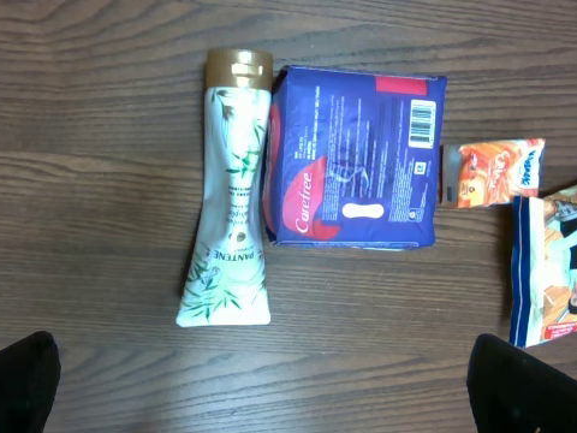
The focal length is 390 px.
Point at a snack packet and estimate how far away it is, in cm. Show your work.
Pixel: (576, 262)
Endpoints: (575, 187), (575, 331)
Span in the image = 331 - 187 = 144 px
True span: about 12.7 cm
Depth = focal length * true span / span in the image = 390 * 12.7 / 144 = 34.4 cm
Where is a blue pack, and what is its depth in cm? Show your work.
Pixel: (351, 164)
Endpoints: (346, 246), (360, 72)
Span in the image = sqrt((360 - 346)^2 + (246 - 72)^2) = 175 px
True span: about 12.0 cm
Depth = focal length * true span / span in the image = 390 * 12.0 / 175 = 26.7 cm
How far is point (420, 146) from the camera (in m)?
0.27
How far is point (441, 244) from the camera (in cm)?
34.4
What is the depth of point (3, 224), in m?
0.31
